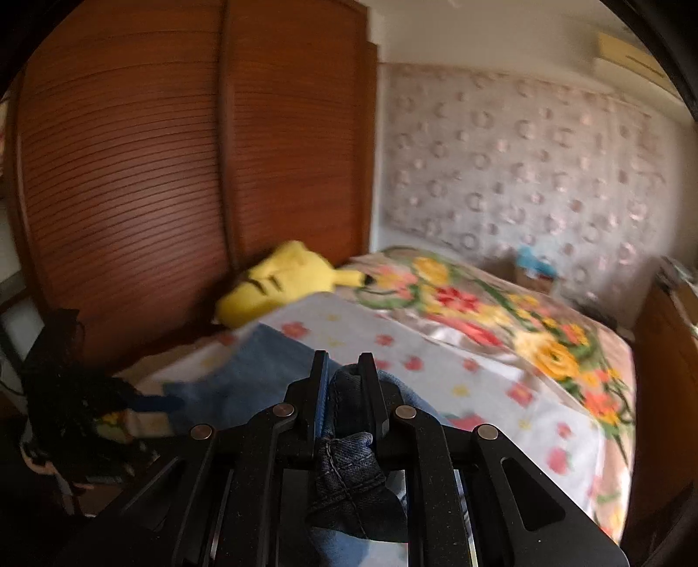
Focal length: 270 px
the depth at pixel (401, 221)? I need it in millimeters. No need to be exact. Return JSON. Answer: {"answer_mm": 2243}
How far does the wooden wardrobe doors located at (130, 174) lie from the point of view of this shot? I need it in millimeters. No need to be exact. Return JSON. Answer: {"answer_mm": 539}
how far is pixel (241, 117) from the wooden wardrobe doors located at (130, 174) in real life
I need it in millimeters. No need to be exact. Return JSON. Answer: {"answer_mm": 396}
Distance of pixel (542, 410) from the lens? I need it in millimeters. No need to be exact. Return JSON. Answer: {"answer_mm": 312}
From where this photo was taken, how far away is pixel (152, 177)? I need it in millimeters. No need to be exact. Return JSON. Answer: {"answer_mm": 597}
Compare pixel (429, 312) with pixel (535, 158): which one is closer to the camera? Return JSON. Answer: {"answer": "pixel (429, 312)"}
